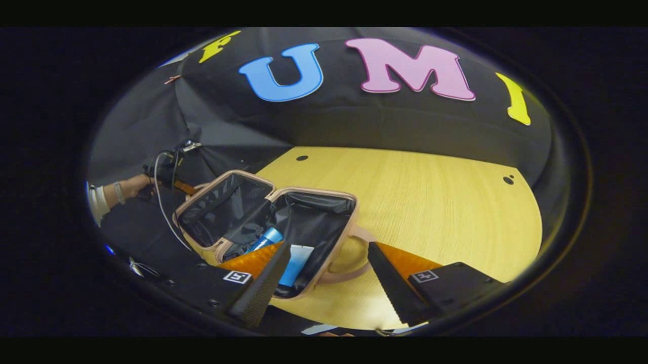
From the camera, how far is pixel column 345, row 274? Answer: 23.9cm.
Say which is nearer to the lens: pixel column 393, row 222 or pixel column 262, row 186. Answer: Pixel column 393, row 222.
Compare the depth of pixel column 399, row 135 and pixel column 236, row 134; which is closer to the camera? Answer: Pixel column 399, row 135.
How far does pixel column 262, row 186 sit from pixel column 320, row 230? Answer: 23.7cm.
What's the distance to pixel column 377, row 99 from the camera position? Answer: 38.4cm.
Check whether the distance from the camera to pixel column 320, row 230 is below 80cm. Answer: Yes.
